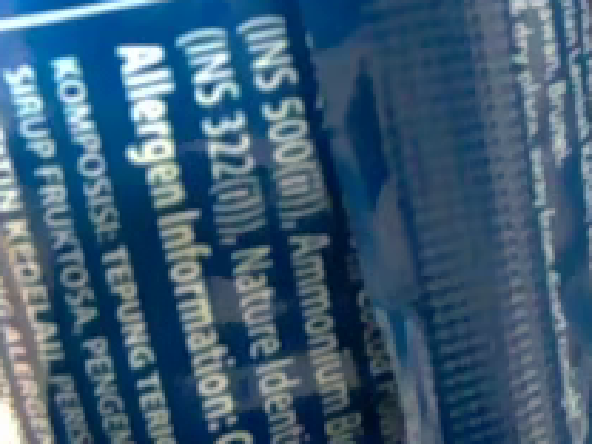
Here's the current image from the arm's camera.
(1) What's the distance to the surface at 394,436 from the camera position?
Solution: 6.1 cm from the camera.
(2) What's the distance to the surface at 453,342 from the camera position?
Solution: 6.1 cm from the camera.
(3) What's the distance to the surface at 146,206 from the camera position?
Solution: 5.8 cm from the camera.
(4) What's the distance to the surface at 311,385 from the camera position?
Solution: 6.0 cm from the camera.
